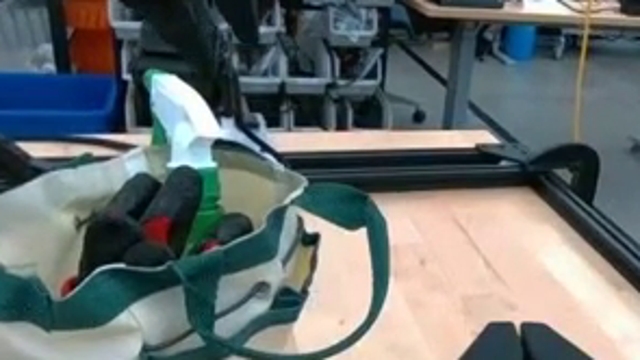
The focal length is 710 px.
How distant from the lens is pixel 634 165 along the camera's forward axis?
3.169m

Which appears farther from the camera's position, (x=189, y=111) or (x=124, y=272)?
(x=189, y=111)

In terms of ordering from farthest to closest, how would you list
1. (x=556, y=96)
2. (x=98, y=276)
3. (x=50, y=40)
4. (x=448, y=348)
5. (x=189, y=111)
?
(x=556, y=96) → (x=50, y=40) → (x=448, y=348) → (x=189, y=111) → (x=98, y=276)

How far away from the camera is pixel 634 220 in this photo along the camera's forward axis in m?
2.628

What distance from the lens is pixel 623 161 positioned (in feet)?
10.579

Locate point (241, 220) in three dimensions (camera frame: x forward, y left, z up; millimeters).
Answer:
(395, 40, -23)

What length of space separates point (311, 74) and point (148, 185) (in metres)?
2.058

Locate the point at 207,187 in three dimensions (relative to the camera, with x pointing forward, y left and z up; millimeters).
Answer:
(413, 61, -5)

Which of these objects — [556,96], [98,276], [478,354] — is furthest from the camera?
[556,96]

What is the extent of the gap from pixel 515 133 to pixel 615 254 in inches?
117.67

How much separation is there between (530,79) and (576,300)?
4.159 metres

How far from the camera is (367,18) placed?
2.325 meters

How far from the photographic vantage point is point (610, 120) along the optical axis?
377.2 cm

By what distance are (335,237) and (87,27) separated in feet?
7.362

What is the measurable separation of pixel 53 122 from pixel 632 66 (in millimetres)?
4135

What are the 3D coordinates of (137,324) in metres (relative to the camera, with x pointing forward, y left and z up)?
(0.315, 0.076, -0.063)

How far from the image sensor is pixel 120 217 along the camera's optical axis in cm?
32.9

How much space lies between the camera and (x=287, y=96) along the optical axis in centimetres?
236.5

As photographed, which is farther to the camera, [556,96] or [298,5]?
[556,96]

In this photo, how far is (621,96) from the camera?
4229mm

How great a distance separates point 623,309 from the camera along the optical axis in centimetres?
54.5

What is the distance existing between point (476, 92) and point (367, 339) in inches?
149.77

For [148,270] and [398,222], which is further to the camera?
[398,222]
